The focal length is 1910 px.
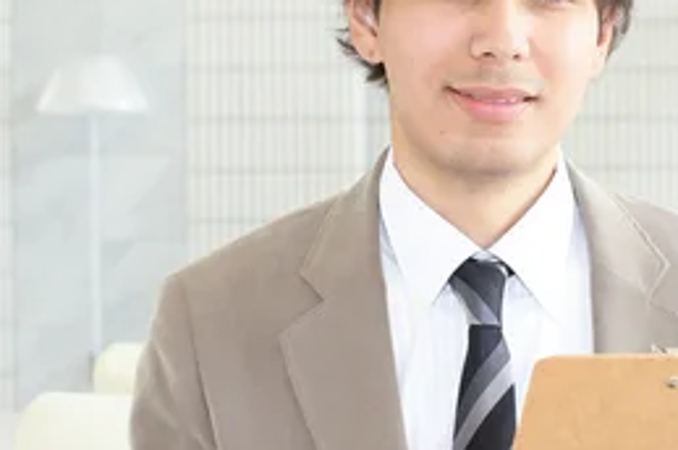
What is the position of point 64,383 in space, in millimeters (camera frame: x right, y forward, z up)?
(-1454, 10336, -841)

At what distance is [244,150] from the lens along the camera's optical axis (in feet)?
33.9

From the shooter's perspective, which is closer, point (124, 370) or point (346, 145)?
point (124, 370)

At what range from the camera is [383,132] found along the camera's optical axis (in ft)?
34.1

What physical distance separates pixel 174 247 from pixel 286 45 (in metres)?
1.24

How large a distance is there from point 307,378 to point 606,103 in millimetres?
8635

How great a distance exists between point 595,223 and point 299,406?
36 centimetres

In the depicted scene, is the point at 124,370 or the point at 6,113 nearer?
the point at 124,370

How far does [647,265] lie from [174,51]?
8.58 meters

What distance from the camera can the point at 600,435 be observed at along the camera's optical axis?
1412mm

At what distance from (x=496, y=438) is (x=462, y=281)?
17cm

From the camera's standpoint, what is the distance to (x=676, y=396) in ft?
4.59

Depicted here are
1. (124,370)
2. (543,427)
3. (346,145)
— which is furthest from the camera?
(346,145)

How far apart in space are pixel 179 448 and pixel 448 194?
36 cm

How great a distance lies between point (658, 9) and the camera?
10291 mm

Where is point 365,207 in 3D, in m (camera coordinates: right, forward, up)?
(0.03, 1.92, 0.02)

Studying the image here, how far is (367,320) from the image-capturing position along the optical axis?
1.84 metres

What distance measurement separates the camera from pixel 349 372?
71.5 inches

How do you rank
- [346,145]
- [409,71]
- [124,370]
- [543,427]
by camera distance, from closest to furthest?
1. [543,427]
2. [409,71]
3. [124,370]
4. [346,145]

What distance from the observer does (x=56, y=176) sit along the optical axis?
10.3 meters

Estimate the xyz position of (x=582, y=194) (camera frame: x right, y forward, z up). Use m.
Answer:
(0.25, 1.96, 0.03)

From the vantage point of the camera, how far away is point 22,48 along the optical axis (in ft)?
33.8

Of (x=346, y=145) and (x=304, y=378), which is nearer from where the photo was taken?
(x=304, y=378)
